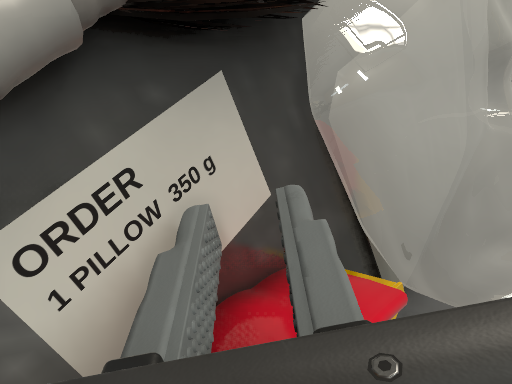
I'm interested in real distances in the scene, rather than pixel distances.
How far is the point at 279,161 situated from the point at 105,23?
11.9 centimetres

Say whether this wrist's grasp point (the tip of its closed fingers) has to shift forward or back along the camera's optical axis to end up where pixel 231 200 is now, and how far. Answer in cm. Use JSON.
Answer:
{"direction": "forward", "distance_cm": 4.9}

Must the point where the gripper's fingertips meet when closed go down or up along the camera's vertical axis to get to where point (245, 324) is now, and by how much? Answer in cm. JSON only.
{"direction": "down", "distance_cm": 5.2}

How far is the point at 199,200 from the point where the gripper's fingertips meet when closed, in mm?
40

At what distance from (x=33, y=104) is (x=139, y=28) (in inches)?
2.00

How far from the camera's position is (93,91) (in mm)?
140

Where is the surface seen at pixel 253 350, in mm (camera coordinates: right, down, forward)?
(0, 26, 63)

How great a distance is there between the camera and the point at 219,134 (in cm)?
19.0

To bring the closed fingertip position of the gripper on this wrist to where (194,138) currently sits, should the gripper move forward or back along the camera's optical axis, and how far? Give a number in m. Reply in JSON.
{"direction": "forward", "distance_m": 0.026}

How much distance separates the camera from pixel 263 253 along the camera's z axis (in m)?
0.227

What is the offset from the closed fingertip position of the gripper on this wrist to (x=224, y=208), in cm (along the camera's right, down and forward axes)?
(-1.3, -0.2, 4.5)

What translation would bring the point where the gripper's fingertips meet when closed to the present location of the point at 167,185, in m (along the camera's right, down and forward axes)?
(-0.035, -0.013, 0.017)

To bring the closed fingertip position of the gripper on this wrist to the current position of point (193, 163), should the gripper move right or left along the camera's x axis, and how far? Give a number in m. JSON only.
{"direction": "left", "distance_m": 0.025}

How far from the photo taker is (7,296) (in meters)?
0.126

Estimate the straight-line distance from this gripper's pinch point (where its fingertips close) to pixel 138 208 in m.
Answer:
0.045

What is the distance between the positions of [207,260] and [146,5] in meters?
0.088

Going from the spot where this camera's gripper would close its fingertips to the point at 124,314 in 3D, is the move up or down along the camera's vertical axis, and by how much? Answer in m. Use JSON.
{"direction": "down", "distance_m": 0.040}

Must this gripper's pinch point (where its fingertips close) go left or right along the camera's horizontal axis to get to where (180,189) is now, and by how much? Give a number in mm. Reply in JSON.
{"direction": "left", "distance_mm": 31}

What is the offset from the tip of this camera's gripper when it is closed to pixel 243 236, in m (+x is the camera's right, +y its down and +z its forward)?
(-0.004, 0.014, 0.060)

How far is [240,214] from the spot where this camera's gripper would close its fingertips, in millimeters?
56
